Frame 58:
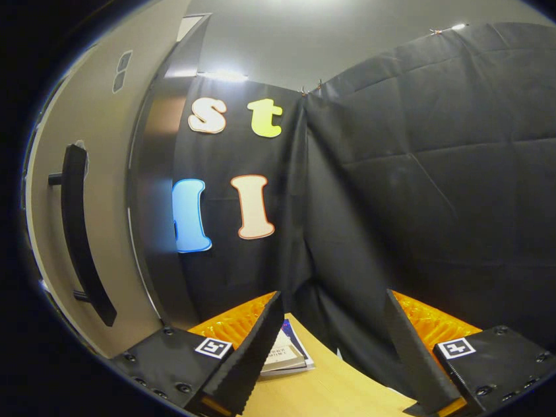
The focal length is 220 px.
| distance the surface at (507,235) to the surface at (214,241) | 102 cm |
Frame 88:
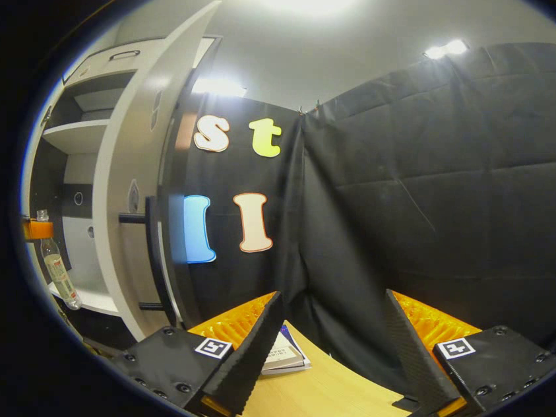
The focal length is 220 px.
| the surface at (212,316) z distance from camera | 84 cm |
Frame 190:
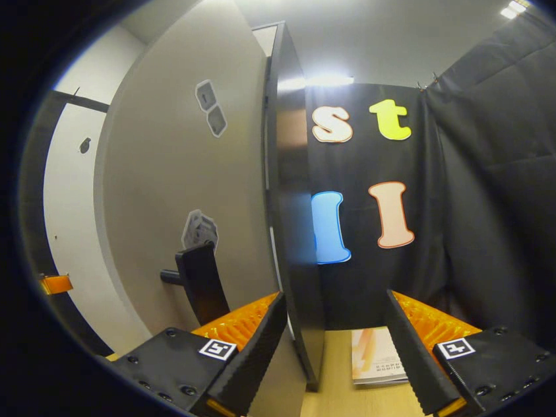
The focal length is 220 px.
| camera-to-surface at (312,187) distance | 87 cm |
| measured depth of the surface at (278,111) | 32 cm |
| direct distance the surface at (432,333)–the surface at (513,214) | 70 cm |
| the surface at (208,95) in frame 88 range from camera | 101 cm |
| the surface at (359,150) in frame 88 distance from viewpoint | 82 cm |
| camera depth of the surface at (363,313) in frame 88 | 76 cm |
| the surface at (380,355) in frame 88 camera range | 66 cm |
